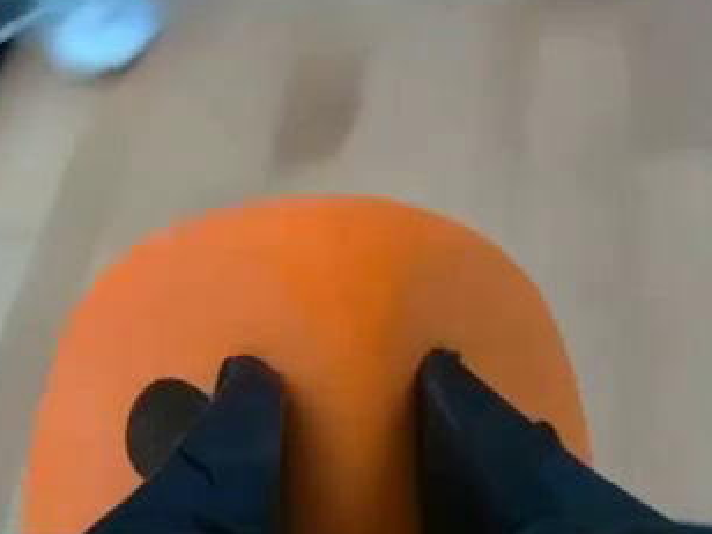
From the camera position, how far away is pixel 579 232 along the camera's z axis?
1.223 ft

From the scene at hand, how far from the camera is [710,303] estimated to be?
345mm

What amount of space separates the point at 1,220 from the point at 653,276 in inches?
14.61

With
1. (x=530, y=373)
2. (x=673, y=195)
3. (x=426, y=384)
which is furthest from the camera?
(x=673, y=195)

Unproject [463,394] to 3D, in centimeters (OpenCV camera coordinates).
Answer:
(1.2, 1.5, 9.1)

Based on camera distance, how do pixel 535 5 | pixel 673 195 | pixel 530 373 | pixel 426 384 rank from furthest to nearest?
1. pixel 535 5
2. pixel 673 195
3. pixel 530 373
4. pixel 426 384

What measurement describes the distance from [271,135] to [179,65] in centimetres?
9.9

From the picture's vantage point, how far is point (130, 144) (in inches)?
18.16

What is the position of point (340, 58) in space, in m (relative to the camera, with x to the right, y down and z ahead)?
(-0.011, -0.127, 0.458)

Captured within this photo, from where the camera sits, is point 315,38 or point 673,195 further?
point 315,38

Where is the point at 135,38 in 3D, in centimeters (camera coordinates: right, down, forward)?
(-15.3, -15.8, 49.9)

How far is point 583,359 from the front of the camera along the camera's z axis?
1.125 feet

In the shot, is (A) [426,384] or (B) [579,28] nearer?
(A) [426,384]

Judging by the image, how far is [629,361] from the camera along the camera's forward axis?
339mm

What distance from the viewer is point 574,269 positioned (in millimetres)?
364

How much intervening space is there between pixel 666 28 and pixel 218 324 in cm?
38.6

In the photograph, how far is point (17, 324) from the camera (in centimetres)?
41.0

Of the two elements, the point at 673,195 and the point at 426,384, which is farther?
the point at 673,195

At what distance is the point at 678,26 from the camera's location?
0.420 m

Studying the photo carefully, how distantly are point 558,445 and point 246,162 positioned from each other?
375mm

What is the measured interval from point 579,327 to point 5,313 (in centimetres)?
31.0

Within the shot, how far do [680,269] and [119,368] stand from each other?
298 millimetres

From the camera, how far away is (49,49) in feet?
1.702
